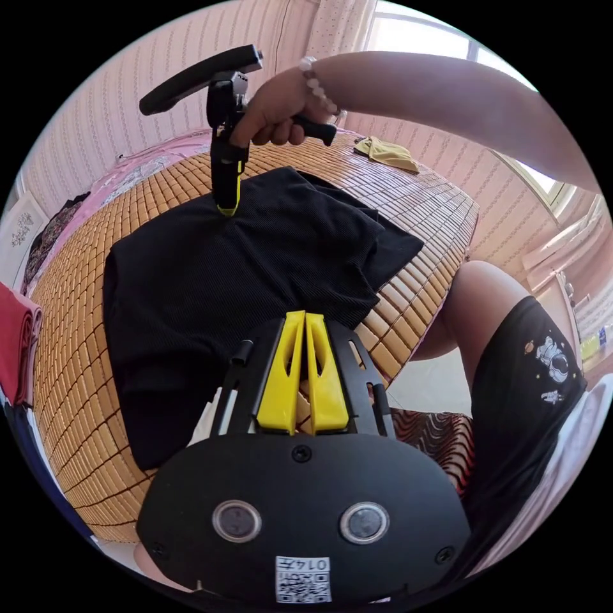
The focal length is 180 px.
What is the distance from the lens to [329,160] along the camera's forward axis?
0.409 meters

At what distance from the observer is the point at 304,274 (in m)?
0.191

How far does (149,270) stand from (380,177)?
543mm

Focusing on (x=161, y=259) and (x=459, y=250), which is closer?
(x=161, y=259)

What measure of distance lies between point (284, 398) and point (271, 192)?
0.300 m

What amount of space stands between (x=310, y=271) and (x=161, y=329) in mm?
166

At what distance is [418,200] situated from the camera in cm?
35.5

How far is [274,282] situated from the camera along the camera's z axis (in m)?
0.183

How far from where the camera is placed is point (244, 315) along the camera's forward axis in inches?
6.37

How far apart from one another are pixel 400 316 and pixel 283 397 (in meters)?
0.174

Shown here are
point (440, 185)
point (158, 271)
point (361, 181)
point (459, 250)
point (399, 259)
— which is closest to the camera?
point (158, 271)

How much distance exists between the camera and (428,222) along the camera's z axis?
30.9cm

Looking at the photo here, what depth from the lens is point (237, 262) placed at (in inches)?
7.41

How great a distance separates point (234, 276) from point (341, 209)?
0.175 m

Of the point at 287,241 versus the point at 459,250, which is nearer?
the point at 287,241

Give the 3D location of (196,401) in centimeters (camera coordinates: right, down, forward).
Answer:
(-9.6, 7.6, 12.5)

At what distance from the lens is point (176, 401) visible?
121mm

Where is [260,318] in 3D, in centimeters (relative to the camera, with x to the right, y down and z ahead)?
(-4.5, 0.6, 16.3)

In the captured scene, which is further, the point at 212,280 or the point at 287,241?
the point at 287,241

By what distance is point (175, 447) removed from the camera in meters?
0.103

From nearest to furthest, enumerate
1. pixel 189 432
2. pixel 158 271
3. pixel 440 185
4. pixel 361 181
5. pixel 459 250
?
pixel 189 432
pixel 158 271
pixel 459 250
pixel 361 181
pixel 440 185

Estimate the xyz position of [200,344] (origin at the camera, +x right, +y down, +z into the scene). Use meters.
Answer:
(-0.096, 0.028, 0.141)

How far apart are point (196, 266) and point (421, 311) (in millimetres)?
275
